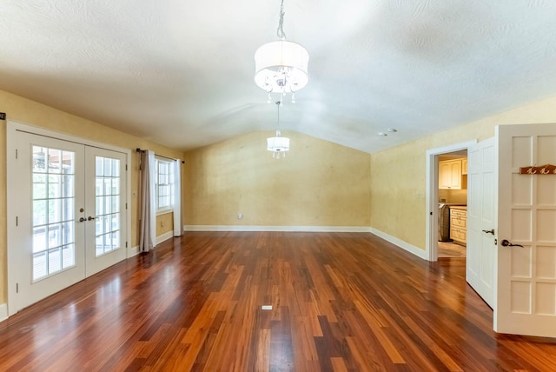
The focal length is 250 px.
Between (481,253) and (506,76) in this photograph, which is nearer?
(506,76)

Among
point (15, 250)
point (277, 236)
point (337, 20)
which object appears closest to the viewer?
point (337, 20)

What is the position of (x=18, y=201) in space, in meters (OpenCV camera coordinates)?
(-2.95, 0.17, 2.79)

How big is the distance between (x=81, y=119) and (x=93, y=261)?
224 cm

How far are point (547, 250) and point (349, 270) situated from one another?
7.95 ft

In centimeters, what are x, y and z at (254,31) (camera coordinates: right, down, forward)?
(-21, -139, 221)

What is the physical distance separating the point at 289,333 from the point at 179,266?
2736 millimetres

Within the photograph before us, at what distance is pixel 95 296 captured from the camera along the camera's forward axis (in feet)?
10.4

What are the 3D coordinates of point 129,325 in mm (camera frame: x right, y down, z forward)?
(-1515, 1426, 2510)

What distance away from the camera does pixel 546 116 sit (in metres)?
2.59

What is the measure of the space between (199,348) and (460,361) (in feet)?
7.16

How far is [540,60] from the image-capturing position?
2.05 m

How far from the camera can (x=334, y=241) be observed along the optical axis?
21.1 ft

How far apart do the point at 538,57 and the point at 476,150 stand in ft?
5.17

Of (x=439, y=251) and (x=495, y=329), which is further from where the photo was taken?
(x=439, y=251)

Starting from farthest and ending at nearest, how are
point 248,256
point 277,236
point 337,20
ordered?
point 277,236 > point 248,256 > point 337,20

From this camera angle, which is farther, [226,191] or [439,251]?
[226,191]

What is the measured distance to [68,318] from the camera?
265 centimetres

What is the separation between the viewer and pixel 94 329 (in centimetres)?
244

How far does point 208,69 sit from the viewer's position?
2.83 metres

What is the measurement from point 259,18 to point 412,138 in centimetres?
436

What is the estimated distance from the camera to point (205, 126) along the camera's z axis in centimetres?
547

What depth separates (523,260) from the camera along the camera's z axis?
2.33 meters
